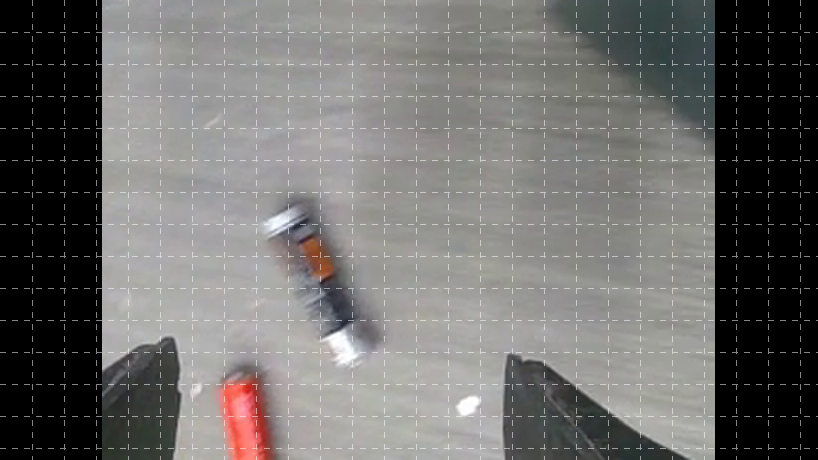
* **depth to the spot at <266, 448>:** 25.1 centimeters
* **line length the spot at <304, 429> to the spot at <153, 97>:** 9.8 centimeters
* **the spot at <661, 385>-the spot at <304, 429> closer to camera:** The spot at <661, 385>
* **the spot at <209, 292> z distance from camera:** 24.6 centimeters
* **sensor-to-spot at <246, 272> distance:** 24.1 centimeters
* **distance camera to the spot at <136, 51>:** 23.4 centimeters
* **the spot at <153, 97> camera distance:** 23.6 centimeters
